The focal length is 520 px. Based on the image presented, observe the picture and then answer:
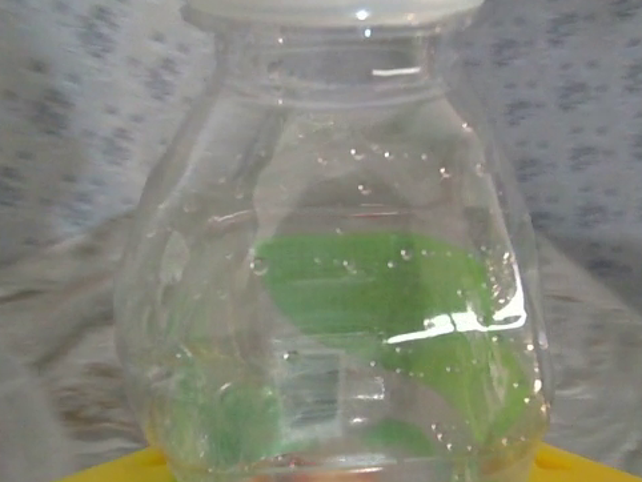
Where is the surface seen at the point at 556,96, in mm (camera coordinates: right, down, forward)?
(322, -198, 710)

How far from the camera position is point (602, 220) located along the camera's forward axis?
2.399 feet

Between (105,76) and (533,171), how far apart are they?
1.949ft

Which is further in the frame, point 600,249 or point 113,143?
point 600,249

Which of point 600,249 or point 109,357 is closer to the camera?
point 109,357

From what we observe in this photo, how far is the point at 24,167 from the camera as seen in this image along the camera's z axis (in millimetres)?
519

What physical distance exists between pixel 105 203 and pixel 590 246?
26.33 inches

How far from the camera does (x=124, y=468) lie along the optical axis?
0.08m

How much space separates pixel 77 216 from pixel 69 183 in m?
0.05

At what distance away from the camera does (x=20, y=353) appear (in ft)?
1.68

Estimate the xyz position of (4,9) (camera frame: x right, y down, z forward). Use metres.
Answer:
(-0.246, -0.179, 0.424)

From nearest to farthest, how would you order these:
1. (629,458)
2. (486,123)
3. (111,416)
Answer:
(111,416) < (629,458) < (486,123)

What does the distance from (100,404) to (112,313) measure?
0.332 feet

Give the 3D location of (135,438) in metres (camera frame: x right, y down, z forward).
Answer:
(-0.171, 0.182, 0.476)

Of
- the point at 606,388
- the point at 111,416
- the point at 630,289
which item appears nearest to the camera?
the point at 111,416

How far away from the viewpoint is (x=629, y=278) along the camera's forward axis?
734 mm

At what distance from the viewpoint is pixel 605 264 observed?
754 millimetres

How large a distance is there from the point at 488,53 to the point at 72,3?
549 mm

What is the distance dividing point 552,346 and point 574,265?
16.2 centimetres

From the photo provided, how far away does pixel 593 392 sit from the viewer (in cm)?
58.3

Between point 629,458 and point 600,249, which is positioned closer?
point 629,458

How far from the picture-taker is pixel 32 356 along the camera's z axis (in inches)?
20.19

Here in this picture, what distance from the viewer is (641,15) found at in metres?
0.59
